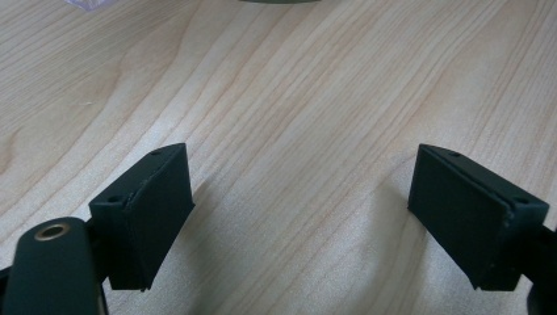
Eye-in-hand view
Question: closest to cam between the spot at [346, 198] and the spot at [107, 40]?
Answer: the spot at [346, 198]

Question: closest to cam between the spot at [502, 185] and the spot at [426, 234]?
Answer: the spot at [502, 185]

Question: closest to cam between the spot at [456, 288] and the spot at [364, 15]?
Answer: the spot at [456, 288]

